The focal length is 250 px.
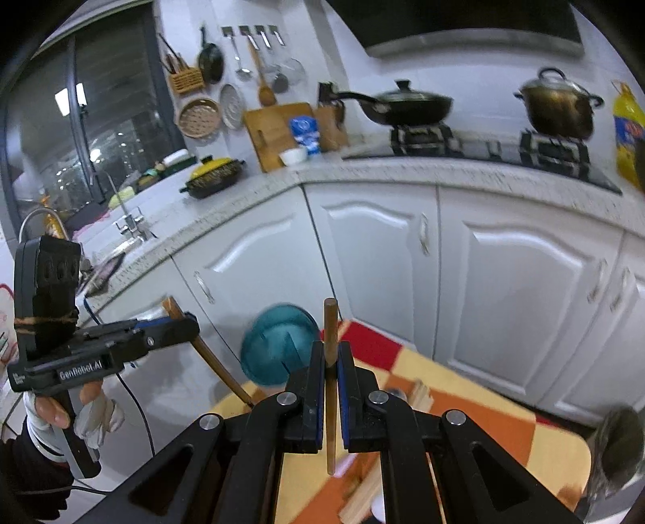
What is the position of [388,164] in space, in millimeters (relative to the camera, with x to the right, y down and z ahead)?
(142, -274, 500)

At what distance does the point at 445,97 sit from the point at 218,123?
959 mm

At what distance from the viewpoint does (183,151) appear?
0.898 metres

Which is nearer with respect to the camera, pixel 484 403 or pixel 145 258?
pixel 484 403

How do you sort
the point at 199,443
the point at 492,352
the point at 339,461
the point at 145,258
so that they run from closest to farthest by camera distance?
the point at 199,443
the point at 339,461
the point at 145,258
the point at 492,352

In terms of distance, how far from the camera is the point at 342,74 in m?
0.870

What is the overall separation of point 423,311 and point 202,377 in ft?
2.407

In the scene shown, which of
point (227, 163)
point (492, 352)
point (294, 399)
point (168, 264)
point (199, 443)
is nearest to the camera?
point (199, 443)

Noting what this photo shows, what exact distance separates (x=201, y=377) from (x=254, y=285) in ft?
1.156

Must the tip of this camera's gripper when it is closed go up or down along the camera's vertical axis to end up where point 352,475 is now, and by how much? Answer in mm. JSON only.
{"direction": "down", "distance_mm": 217}

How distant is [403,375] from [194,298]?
1.832 feet

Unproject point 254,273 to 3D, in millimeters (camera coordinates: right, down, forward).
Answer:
(-216, -38, 746)

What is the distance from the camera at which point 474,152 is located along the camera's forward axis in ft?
1.408

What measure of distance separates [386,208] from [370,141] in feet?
2.261

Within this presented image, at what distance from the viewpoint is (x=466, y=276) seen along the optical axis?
1.790 feet

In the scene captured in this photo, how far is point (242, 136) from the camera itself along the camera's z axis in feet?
2.965

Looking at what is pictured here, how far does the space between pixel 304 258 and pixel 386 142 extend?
2.055ft

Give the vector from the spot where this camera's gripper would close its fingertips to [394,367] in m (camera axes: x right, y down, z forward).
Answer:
(0.116, 0.101, 0.265)

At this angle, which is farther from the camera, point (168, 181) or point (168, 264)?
point (168, 181)

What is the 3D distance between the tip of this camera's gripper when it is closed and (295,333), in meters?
0.256

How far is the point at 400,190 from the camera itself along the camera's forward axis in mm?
542

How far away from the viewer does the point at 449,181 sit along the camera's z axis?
422mm

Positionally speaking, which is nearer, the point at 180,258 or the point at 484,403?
the point at 484,403

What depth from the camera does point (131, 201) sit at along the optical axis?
79.0 centimetres

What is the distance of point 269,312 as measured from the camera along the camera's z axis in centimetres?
36.7

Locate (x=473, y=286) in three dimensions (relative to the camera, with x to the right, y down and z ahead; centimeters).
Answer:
(37.2, 0.1, 54.6)

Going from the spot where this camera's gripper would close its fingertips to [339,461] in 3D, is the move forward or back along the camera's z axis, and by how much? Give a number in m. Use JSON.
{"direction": "forward", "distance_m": 0.152}
